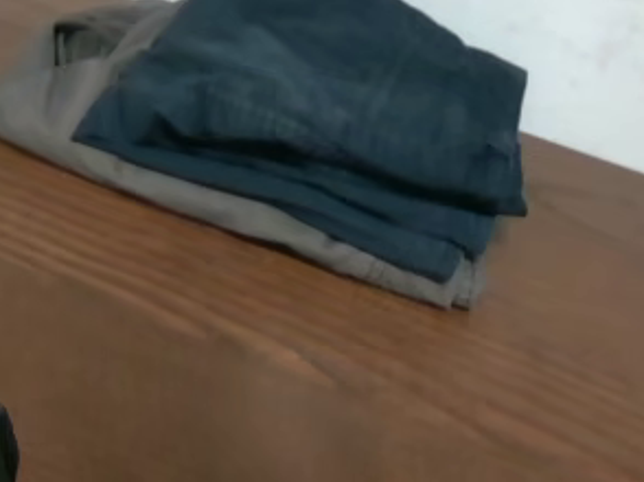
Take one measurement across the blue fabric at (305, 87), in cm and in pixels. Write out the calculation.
True size ~ 22.6 cm
Edges: (165, 33), (521, 172)
Size in pixels = sqrt((521 - 165)**2 + (172 - 33)**2) = 382 px
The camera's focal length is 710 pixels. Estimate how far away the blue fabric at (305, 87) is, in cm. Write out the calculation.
Distance = focal length * true size / size in pixels = 710 * 22.6 / 382 = 42.0 cm
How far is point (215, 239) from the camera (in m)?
0.387
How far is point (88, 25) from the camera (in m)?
0.451
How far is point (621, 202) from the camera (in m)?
0.549
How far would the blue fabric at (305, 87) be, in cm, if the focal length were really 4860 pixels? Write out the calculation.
Distance = focal length * true size / size in pixels = 4860 * 22.6 / 382 = 287.5 cm
